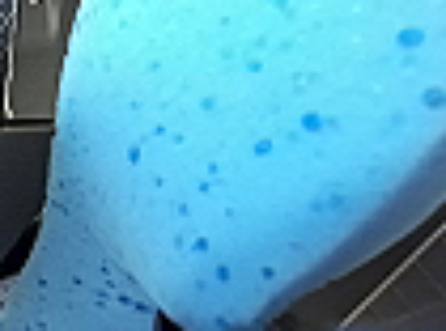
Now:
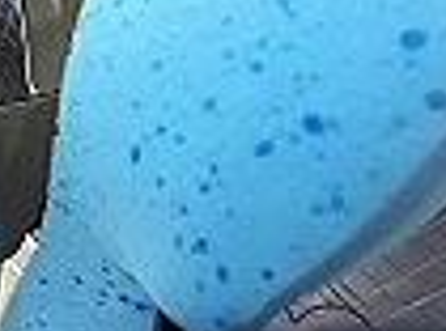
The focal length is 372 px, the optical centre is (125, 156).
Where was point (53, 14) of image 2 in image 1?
[47, 39]
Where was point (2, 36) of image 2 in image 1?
out of view
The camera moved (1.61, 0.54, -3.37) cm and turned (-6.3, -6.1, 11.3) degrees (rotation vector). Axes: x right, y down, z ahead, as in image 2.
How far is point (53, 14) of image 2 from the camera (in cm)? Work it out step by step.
Same point in image 1: (47, 39)
Lens distortion: small
Corrected for the turn = (47, 39) rotated by (6.3, 6.1, -11.3) degrees = (59, 10)
Parallax in x = 59 - 53 = 6 px, too small to triangulate
Depth ≈ 59.9 cm
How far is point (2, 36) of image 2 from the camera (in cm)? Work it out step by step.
Same point in image 1: out of view, so can't triangulate
Depth ≈ 103.2 cm
